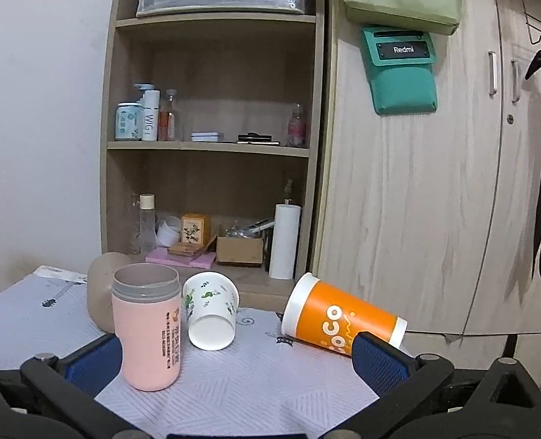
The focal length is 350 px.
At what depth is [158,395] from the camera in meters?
0.295

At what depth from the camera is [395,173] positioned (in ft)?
2.229

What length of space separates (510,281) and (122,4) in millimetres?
1133

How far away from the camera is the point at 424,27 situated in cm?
55.5

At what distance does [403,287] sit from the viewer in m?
0.723

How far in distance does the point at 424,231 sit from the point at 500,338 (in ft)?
1.268

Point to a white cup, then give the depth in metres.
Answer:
(211, 317), 0.373 metres

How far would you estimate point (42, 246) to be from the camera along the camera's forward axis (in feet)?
3.902

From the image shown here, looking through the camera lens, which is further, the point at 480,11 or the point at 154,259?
the point at 154,259

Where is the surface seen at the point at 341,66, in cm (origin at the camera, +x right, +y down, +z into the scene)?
(14.3, -30.0, 64.6)

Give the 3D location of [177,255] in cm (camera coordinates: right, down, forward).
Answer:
(-24.2, 9.3, 90.3)

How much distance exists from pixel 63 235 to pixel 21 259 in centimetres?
26.8

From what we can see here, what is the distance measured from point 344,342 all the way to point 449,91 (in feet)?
1.846

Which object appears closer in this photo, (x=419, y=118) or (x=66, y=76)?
(x=419, y=118)

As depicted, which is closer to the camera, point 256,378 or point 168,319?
point 168,319

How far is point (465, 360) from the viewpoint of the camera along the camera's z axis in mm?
754

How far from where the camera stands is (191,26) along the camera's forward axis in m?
0.749

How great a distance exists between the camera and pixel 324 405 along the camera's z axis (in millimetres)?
309
